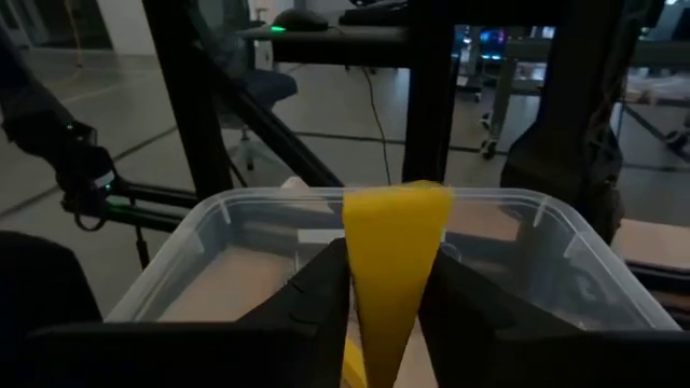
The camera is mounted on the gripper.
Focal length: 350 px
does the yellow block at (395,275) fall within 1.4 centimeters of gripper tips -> no
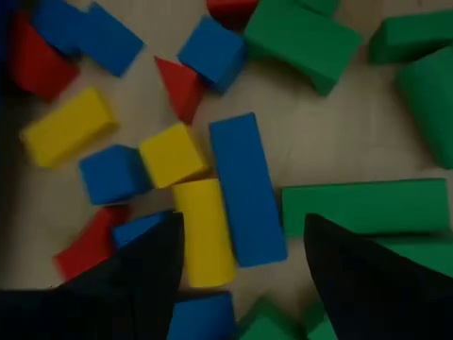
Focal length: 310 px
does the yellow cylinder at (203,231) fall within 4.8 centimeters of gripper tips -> no
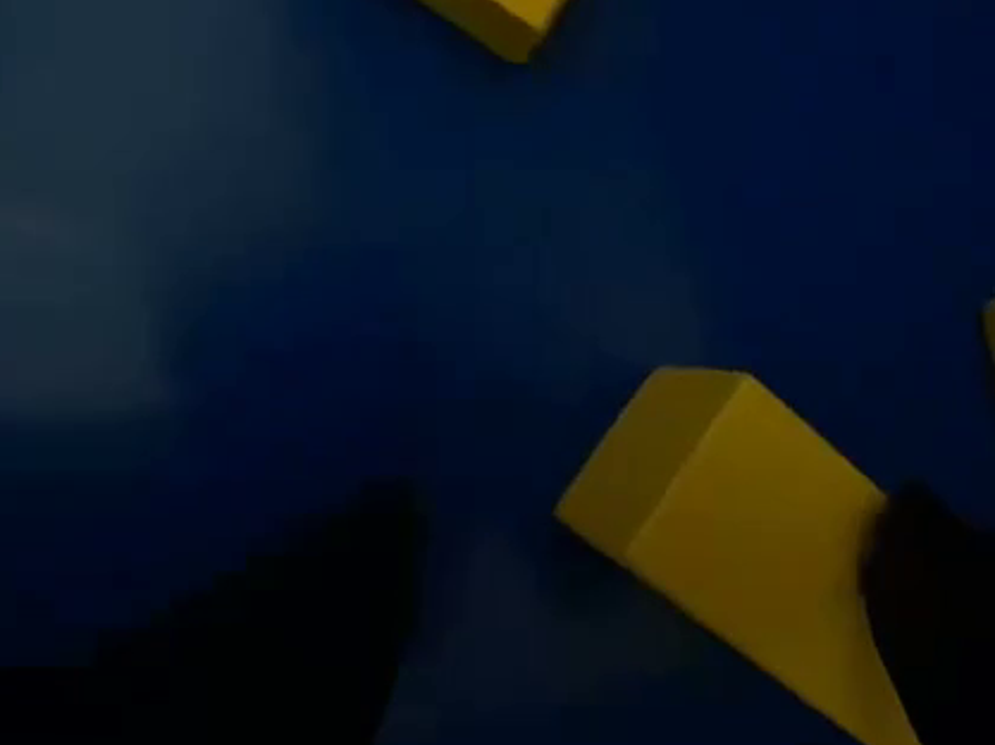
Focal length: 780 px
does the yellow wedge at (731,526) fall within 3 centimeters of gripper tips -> yes
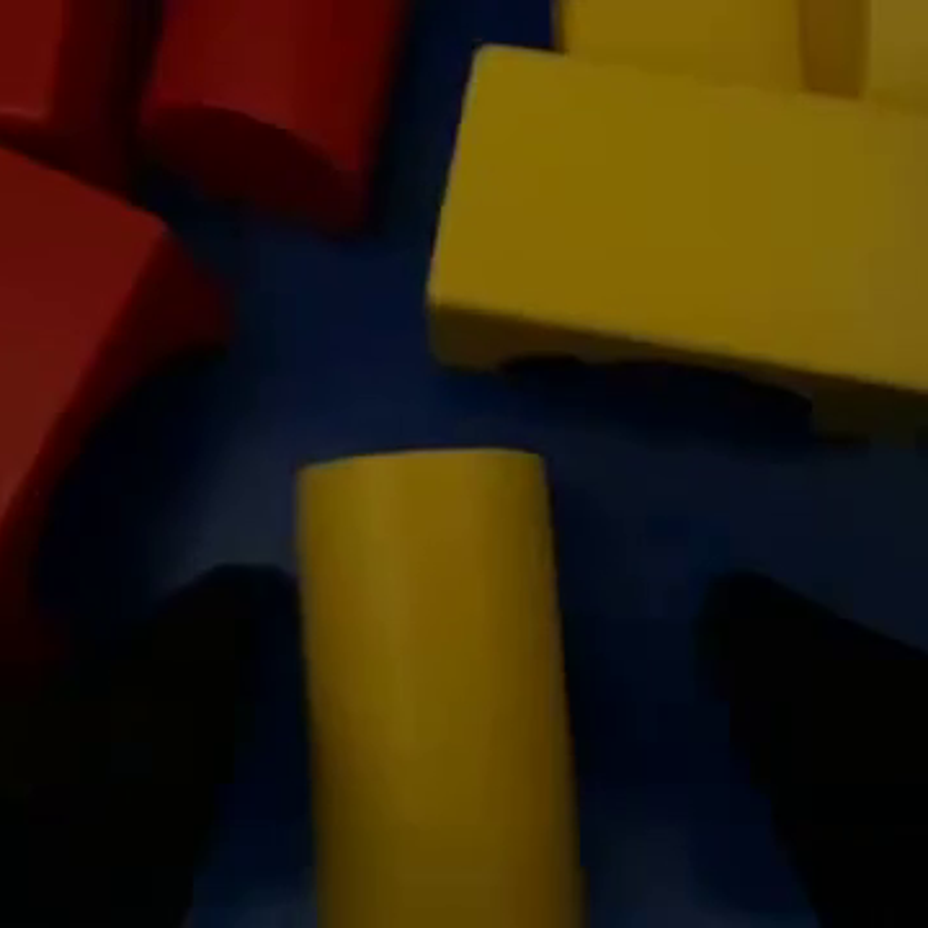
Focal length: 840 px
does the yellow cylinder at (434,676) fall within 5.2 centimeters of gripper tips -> yes
